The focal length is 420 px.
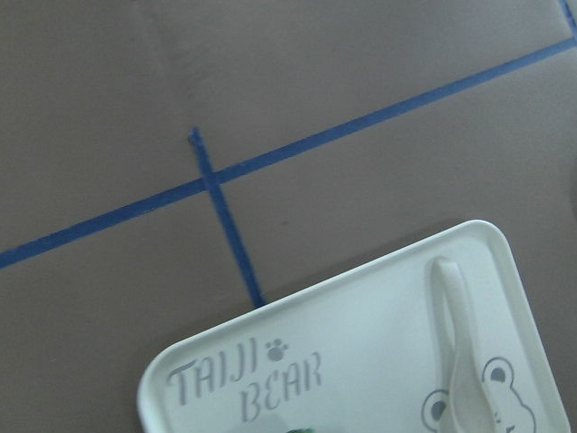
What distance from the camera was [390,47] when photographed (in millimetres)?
366

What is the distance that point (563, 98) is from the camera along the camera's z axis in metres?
0.415

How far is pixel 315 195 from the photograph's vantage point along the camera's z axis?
1.093 feet

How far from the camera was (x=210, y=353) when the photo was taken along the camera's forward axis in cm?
29.7

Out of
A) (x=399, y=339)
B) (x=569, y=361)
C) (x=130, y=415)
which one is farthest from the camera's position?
(x=569, y=361)

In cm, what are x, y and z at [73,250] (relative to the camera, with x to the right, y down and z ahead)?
(-14.4, 2.3, 28.3)

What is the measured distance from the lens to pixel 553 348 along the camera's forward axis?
0.380 meters

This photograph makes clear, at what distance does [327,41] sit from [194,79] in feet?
0.381

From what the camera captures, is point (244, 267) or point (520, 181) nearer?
point (244, 267)

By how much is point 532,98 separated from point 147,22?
0.352 m

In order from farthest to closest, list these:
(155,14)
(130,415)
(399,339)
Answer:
(399,339) → (155,14) → (130,415)

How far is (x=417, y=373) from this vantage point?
1.110ft

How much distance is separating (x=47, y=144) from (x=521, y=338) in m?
0.408

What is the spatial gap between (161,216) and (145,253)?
28 mm

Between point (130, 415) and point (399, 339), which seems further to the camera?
point (399, 339)

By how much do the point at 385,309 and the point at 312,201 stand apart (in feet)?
0.344

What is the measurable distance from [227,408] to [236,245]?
0.115m

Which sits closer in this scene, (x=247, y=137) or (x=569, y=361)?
(x=247, y=137)

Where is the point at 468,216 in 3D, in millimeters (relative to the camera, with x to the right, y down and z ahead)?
(158, 0, 370)

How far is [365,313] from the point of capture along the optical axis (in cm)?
33.2

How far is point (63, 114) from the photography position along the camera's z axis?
0.953ft

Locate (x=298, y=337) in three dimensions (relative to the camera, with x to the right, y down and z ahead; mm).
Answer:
(7, 90, 315)

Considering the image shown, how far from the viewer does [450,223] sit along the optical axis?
365 mm
